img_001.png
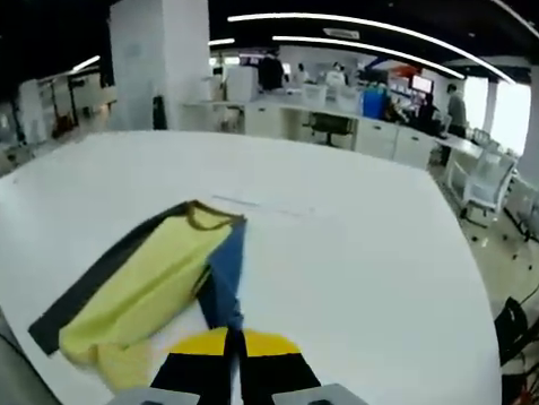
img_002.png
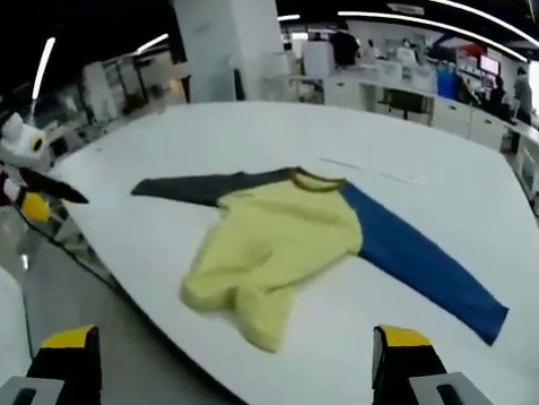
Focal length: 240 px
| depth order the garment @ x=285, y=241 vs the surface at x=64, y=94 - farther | the surface at x=64, y=94 |
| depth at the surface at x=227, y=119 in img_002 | 1.12 metres |
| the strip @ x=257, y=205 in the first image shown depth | 0.60 metres |
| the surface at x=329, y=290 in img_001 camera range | 0.37 metres |
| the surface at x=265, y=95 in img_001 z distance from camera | 2.97 metres |
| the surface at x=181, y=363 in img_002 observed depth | 0.25 metres |
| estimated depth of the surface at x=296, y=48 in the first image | 6.27 metres |
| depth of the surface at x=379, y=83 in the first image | 4.86 metres |
